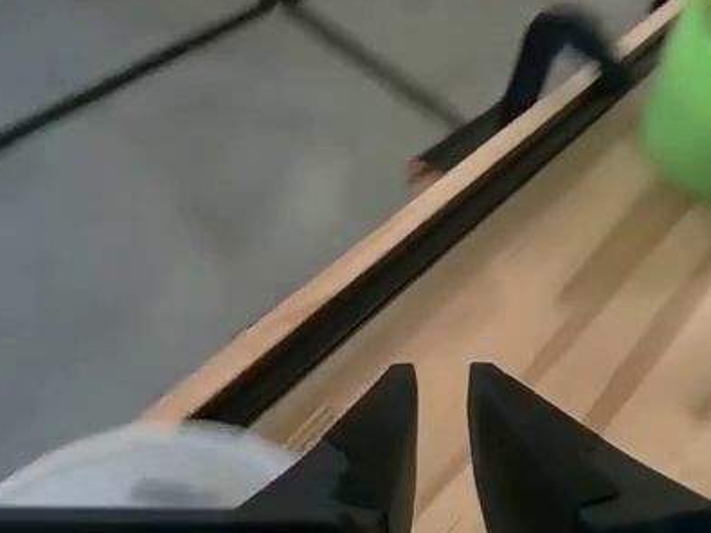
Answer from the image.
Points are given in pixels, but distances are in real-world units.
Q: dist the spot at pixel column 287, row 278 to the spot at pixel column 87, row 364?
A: 45.9 cm.
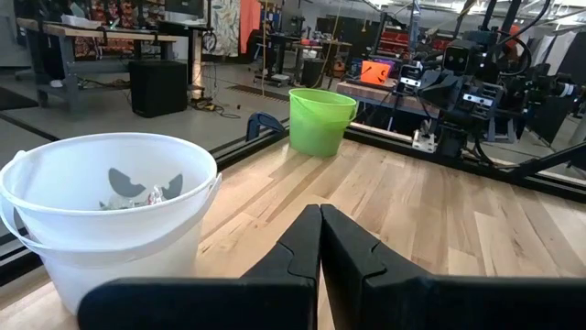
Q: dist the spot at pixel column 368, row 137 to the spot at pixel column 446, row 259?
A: 43.0 cm.
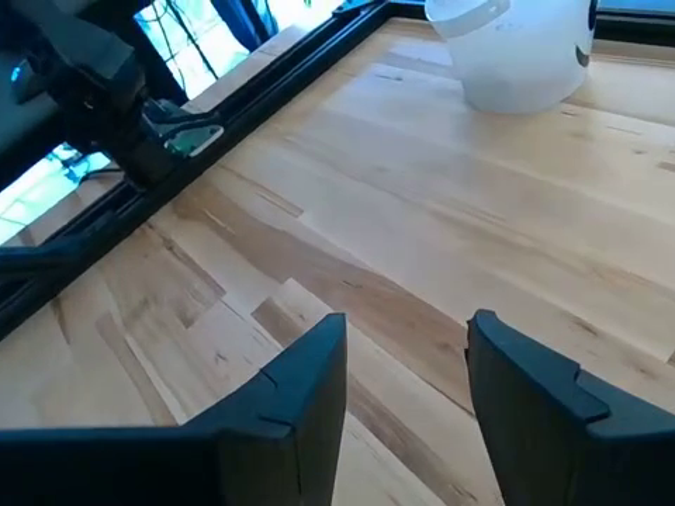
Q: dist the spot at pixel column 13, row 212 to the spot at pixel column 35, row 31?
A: 35.6 cm.
